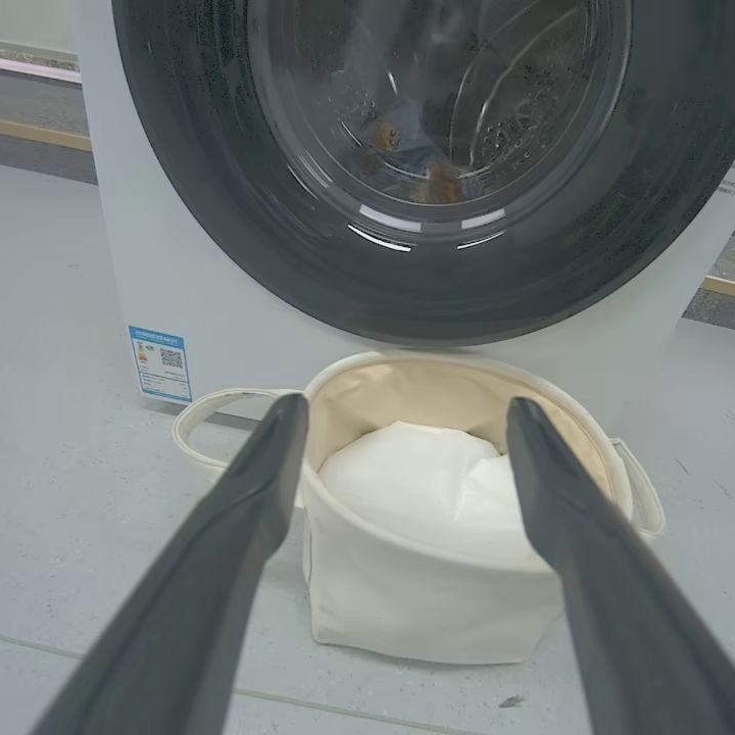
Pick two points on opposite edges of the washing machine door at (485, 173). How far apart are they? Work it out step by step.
Actual span: about 46.9 cm
Edges: (166, 173), (725, 173)
Span in the image = 725 - 166 = 559 px
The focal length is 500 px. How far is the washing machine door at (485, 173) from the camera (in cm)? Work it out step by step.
Depth = focal length * actual span / span in the image = 500 * 46.9 / 559 = 41.9 cm
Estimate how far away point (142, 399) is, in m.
0.726
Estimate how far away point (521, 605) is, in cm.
41.5
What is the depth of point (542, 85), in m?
0.427
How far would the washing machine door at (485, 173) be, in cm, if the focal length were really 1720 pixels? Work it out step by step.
Depth = focal length * actual span / span in the image = 1720 * 46.9 / 559 = 144.3 cm
